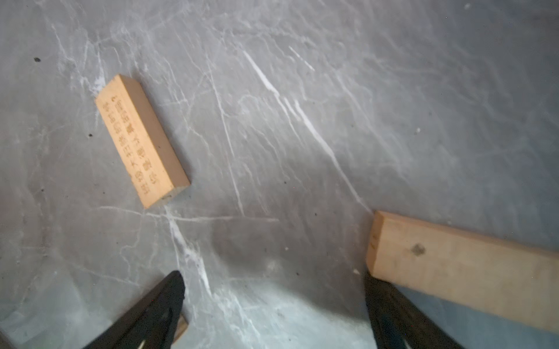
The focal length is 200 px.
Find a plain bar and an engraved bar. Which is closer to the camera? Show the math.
Plain bar: at (463, 269), depth ≈ 7.8 cm
Engraved bar: at (140, 140), depth ≈ 11.5 cm
Comparison: 7.8 < 11.5
Closer to the camera: plain bar
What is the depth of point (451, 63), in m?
0.09
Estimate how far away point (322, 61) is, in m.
0.10
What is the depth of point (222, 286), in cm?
11.9
